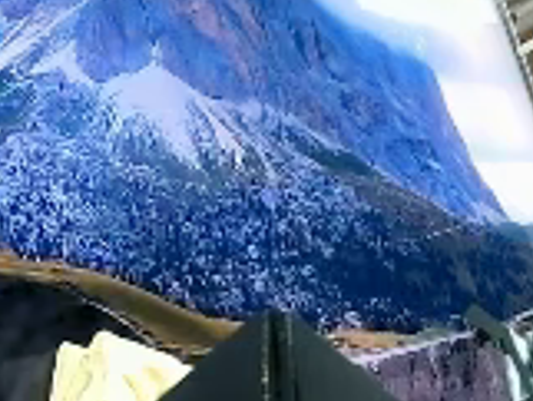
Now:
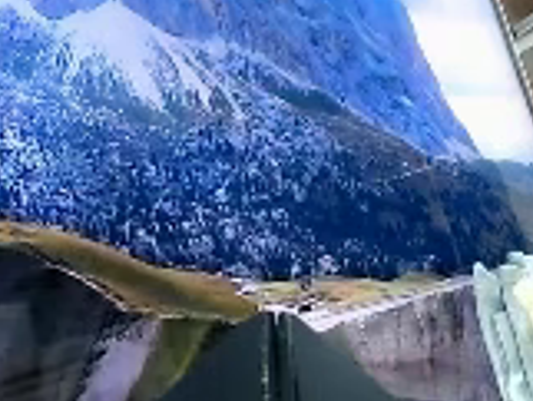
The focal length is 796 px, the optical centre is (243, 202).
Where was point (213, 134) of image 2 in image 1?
[246, 192]
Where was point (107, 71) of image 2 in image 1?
[147, 130]
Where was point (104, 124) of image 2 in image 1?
[143, 180]
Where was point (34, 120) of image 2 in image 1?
[78, 176]
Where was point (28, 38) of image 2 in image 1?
[74, 98]
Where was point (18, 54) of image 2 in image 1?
[64, 114]
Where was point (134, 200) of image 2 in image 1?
[169, 254]
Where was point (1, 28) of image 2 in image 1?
[51, 88]
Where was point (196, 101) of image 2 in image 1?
[231, 160]
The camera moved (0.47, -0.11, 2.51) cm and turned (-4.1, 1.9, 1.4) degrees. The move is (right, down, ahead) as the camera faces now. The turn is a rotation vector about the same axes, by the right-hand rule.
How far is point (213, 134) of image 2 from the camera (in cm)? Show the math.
Match in image 1: (246, 192)
Lens distortion: small
Without the rotation = (246, 192) rotated by (4.1, -1.9, -1.4) degrees = (219, 135)
Parallax in x = 219 - 213 = 6 px, too small to triangulate
Depth ≈ 73.0 cm
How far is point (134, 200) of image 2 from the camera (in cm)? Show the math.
Match in image 1: (169, 254)
Lens distortion: small
Without the rotation = (169, 254) rotated by (4.1, -1.9, -1.4) degrees = (143, 199)
Parallax in x = 143 - 134 = 9 px, too small to triangulate
Depth ≈ 63.7 cm
